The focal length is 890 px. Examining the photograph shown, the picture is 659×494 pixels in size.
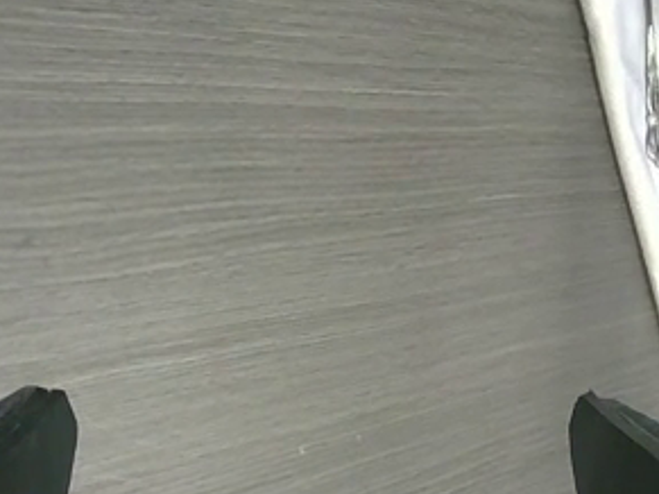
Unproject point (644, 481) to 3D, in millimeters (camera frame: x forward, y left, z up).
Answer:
(111, -40, -30)

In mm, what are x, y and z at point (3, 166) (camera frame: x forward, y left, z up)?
(292, 106, 26)

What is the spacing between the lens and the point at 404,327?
0.423 metres

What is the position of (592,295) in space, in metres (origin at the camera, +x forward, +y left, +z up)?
(0.529, -0.157, -0.029)

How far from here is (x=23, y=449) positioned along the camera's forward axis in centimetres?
12.3

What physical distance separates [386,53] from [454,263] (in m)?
0.110

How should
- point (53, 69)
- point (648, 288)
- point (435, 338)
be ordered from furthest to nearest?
point (648, 288) → point (435, 338) → point (53, 69)

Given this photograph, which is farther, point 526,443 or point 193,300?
point 526,443

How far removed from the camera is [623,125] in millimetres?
526

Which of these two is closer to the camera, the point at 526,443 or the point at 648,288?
the point at 526,443

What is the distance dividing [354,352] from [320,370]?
2.1 cm

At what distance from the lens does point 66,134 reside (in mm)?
305

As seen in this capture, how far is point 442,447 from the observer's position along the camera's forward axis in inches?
17.68

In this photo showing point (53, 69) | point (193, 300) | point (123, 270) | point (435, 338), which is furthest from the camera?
point (435, 338)

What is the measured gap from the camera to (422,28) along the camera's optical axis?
41.5 cm

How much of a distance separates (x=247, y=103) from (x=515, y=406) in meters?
0.237

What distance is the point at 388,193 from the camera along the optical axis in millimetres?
409

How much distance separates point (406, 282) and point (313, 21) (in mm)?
127

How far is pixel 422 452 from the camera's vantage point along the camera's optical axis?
1.440ft

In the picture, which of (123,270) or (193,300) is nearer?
(123,270)

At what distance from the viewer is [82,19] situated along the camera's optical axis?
1.004 ft

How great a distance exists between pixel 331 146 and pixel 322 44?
42 millimetres
